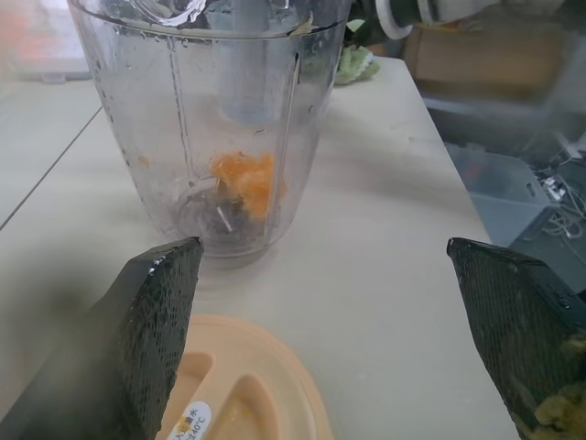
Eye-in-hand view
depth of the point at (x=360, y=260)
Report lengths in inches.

10.5in

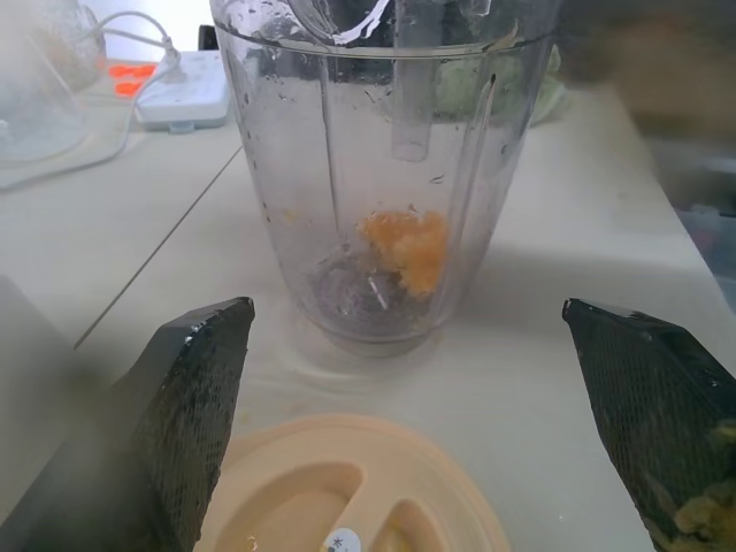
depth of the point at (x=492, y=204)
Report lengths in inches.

7.8in

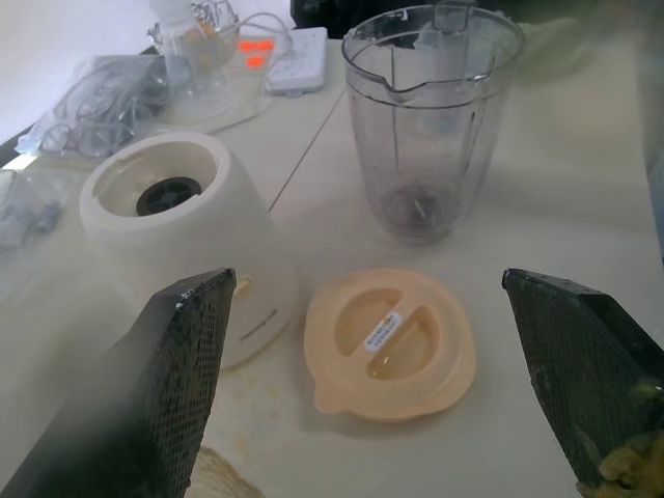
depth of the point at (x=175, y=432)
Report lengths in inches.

2.5in

